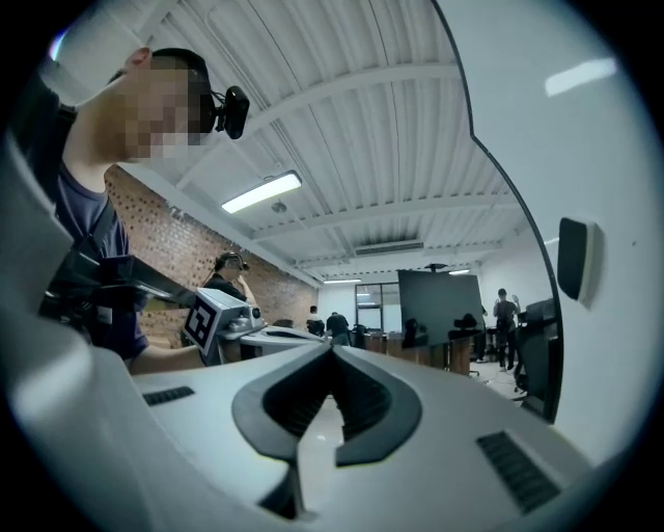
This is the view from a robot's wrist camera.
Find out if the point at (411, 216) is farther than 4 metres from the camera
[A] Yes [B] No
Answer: B
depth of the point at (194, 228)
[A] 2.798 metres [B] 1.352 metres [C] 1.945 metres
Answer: C
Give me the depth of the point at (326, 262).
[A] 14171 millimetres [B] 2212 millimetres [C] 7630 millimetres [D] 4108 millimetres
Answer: D
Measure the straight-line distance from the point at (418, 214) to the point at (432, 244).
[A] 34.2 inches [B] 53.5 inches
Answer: B
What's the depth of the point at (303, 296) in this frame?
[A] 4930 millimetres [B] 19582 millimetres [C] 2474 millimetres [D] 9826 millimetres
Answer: A
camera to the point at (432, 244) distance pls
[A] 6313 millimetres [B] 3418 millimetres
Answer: B
